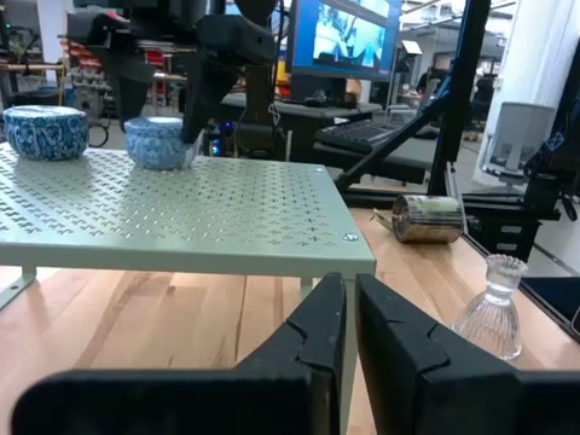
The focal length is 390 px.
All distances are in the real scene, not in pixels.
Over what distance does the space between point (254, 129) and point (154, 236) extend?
52.5 centimetres

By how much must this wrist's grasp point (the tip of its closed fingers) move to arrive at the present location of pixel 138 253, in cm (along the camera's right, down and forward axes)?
(-9.9, -0.1, 10.9)

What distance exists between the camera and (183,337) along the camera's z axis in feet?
1.07

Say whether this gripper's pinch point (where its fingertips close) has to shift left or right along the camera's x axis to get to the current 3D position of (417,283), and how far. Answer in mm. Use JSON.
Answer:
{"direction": "right", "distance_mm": 120}

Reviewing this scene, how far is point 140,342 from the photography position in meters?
0.32

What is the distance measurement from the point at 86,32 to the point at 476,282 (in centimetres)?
45.2

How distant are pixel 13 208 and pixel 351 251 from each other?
0.21m

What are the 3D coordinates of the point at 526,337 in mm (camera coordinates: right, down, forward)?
(215, 110, 340)

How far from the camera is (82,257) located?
0.713 ft

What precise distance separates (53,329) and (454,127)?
58.9cm

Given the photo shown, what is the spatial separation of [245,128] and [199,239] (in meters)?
0.53

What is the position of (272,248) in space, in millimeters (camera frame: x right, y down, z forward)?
(-10, 17, 222)

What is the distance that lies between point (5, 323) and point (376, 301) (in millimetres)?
358

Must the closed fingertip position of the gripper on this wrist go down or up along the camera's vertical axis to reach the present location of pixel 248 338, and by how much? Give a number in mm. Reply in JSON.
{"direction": "down", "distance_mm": 81}

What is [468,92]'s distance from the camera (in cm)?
59.6

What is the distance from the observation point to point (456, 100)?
601mm

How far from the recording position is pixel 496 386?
3.8 cm

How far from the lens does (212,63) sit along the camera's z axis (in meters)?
0.34

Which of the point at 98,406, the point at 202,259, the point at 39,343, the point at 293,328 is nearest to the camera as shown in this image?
the point at 98,406

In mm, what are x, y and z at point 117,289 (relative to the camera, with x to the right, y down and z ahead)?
(-162, 68, 378)

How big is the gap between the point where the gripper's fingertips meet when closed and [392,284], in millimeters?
318

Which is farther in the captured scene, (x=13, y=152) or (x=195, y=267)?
(x=13, y=152)

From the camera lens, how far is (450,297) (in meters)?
0.39

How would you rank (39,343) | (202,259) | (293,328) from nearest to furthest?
(293,328) → (202,259) → (39,343)

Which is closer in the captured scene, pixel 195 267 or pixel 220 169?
pixel 195 267

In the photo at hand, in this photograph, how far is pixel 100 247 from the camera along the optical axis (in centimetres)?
21.7
